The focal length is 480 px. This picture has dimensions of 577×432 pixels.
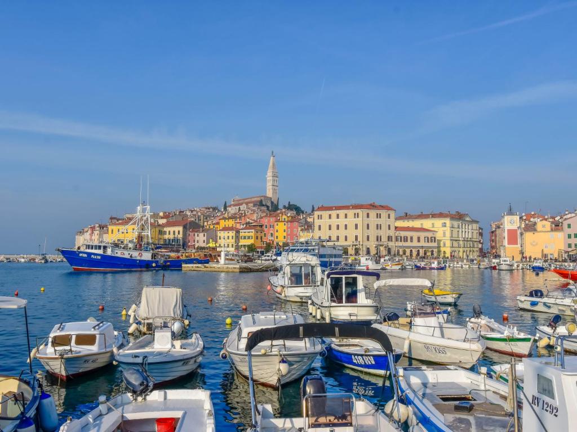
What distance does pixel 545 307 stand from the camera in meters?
31.2

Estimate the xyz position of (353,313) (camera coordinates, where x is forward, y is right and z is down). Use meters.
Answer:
(22.36, 3.04, 4.54)

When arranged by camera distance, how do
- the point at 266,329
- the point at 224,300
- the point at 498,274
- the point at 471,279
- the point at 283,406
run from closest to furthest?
the point at 266,329
the point at 283,406
the point at 224,300
the point at 471,279
the point at 498,274

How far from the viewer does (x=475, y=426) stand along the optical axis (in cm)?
942

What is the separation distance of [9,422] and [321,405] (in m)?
6.04

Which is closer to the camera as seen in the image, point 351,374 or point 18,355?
point 351,374

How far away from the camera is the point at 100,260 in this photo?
7962cm

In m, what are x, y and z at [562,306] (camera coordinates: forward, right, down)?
(30.41, 17.37, 5.74)

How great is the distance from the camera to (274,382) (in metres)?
13.9

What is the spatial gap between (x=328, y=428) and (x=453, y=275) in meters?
70.7

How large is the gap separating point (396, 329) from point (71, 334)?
1150 centimetres

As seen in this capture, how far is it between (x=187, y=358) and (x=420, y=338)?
8.25m

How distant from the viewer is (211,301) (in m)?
37.2

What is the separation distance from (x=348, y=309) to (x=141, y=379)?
13255 mm

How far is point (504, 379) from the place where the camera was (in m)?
13.7

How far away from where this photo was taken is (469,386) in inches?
480

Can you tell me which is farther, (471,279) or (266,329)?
(471,279)

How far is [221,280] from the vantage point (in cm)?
6284

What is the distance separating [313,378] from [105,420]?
4306 millimetres

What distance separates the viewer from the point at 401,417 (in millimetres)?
10109

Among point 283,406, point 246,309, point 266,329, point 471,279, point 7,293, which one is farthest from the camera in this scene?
point 471,279

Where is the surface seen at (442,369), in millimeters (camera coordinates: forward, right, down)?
(13008, 4170, 4170)

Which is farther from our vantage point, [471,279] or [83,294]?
[471,279]
